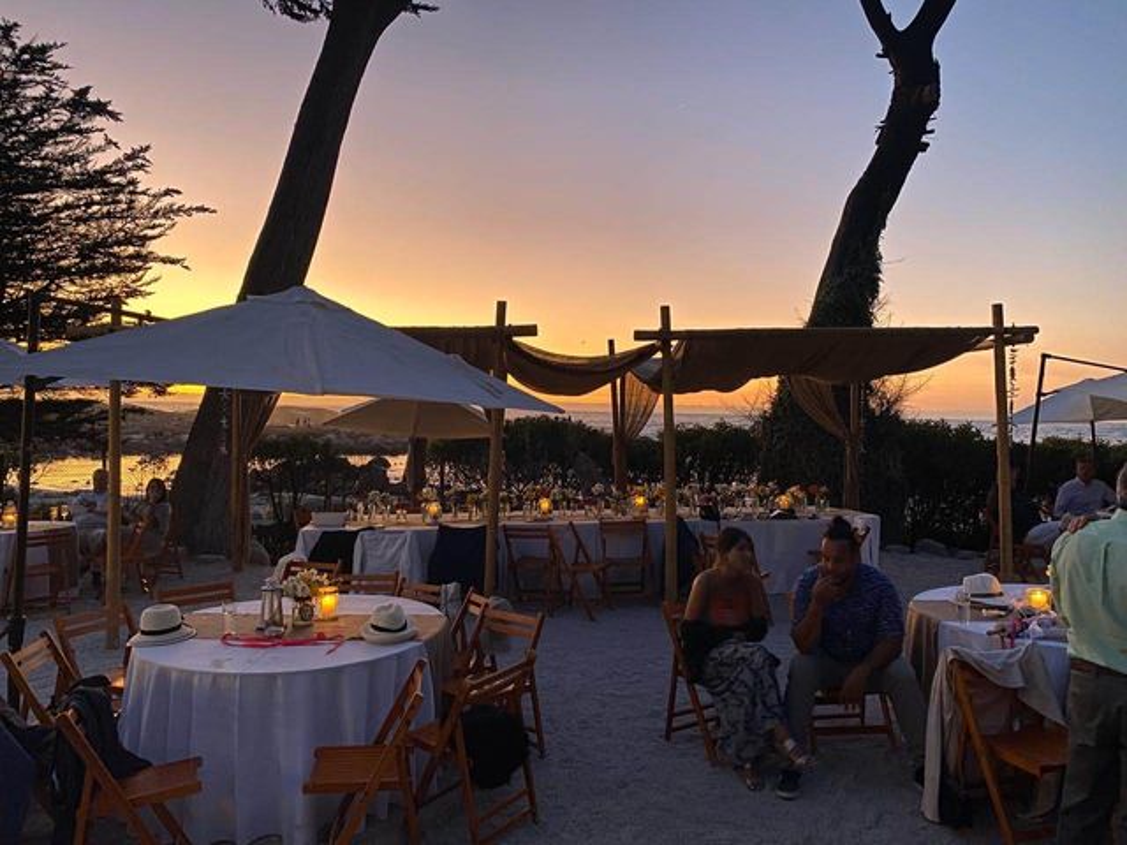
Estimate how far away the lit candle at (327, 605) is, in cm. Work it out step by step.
Endpoints: (327, 585), (327, 619)
Real size ≈ 17.9 cm
Size in pixels = 619 − 585 = 34 px
Focal length ≈ 890 px
Depth = focal length × real size / size in pixels = 890 × 17.9 / 34 = 468.6 cm
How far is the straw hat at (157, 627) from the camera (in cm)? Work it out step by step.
Endpoints: (132, 636), (195, 634)
Real size ≈ 29.8 cm
Size in pixels = √((195 − 132)² + (636 − 634)²) = 63 px
Depth = focal length × real size / size in pixels = 890 × 29.8 / 63 = 421.0 cm
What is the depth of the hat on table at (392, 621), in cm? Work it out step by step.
Endpoints: (362, 631), (416, 631)
Real size ≈ 25.9 cm
Size in pixels = 416 − 362 = 54 px
Depth = focal length × real size / size in pixels = 890 × 25.9 / 54 = 426.9 cm
